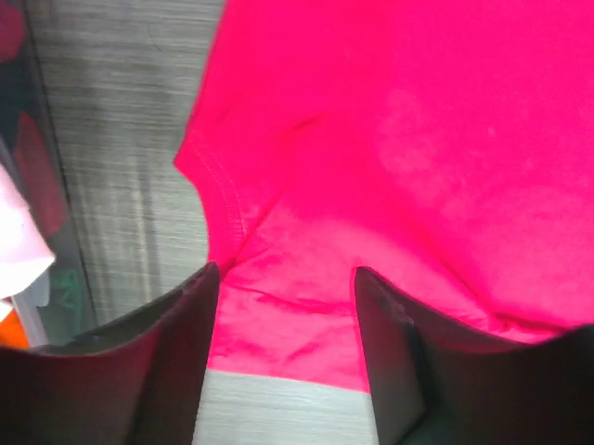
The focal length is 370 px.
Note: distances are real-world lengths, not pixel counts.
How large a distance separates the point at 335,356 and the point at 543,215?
19.5 cm

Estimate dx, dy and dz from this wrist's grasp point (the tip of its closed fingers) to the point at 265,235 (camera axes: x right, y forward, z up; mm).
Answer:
(-20, 113, 10)

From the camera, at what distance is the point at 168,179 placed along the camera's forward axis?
0.247m

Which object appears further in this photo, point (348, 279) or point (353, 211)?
point (348, 279)

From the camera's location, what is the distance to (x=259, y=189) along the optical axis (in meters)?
0.245

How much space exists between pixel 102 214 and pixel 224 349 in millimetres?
151

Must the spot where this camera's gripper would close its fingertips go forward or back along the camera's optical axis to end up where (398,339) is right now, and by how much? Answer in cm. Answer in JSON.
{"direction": "back", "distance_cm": 6.5}

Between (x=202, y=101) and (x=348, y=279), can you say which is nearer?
(x=202, y=101)

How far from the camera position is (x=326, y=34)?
0.665 ft

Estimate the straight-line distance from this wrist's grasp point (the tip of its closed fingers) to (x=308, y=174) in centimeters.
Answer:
10.4

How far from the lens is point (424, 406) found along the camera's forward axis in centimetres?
7.0

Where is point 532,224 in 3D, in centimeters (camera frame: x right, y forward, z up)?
(16.2, 24.9, 0.0)

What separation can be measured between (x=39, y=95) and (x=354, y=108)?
0.194 meters

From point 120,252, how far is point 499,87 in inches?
11.07

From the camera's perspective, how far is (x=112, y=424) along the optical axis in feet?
0.195

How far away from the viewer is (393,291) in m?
0.113

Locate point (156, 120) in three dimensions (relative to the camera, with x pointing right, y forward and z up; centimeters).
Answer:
(-9.0, 23.0, 6.6)

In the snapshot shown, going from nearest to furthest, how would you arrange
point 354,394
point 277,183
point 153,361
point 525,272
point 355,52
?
point 153,361 → point 355,52 → point 277,183 → point 525,272 → point 354,394

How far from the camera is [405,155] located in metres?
0.231

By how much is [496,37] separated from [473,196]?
0.311ft

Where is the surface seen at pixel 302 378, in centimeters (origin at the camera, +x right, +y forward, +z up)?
(0.4, 33.4, -14.2)

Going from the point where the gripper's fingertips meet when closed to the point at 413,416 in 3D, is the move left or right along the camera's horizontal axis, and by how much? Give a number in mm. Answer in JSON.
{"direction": "right", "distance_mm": 27}

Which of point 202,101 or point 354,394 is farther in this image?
point 354,394

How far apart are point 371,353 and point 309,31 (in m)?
0.173

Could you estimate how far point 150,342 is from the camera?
2.79 inches

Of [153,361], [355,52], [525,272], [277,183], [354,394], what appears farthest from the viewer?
[354,394]

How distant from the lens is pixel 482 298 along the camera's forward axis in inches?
10.92
